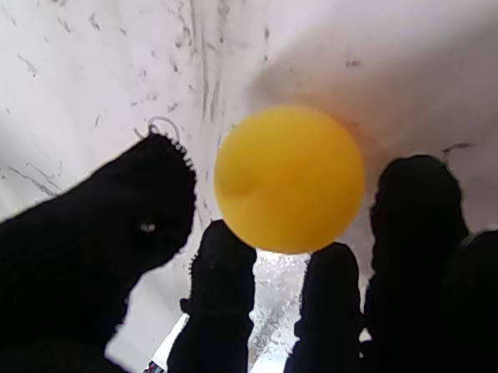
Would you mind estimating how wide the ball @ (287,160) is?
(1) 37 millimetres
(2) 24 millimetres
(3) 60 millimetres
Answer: 1
